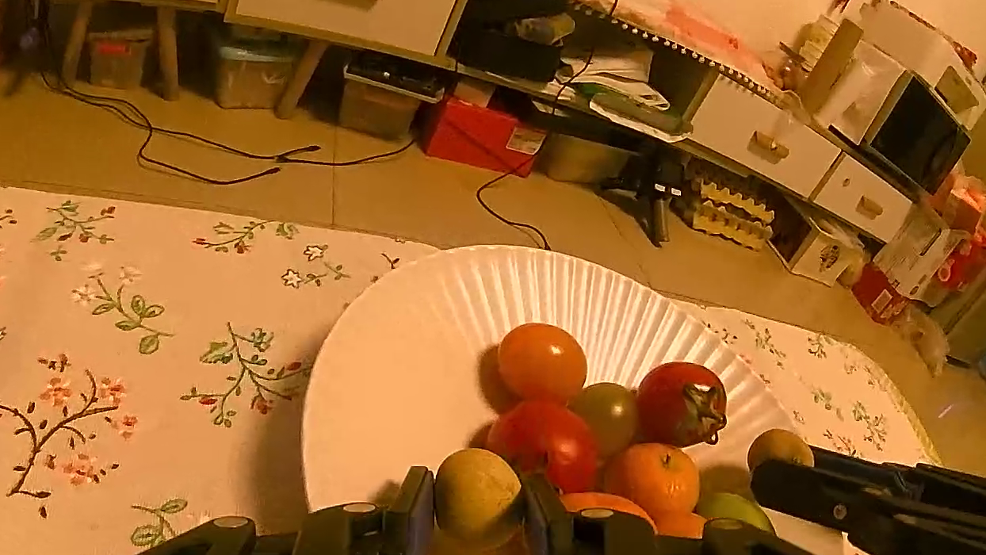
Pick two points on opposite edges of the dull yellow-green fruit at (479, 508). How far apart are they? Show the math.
Physical size: about 2.6 cm
Edges: (479, 449), (479, 550)
Size in the image = 550 - 449 = 101 px
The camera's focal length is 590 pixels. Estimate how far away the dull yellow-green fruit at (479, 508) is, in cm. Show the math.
Distance from the camera = focal length * physical size / size in the image = 590 * 2.6 / 101 = 15.2 cm
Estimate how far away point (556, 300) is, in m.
0.254
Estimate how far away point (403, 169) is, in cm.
103.7
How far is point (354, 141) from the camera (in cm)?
104.2
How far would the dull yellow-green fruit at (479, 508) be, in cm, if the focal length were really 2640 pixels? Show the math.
Distance from the camera = focal length * physical size / size in the image = 2640 * 2.6 / 101 = 68.0 cm
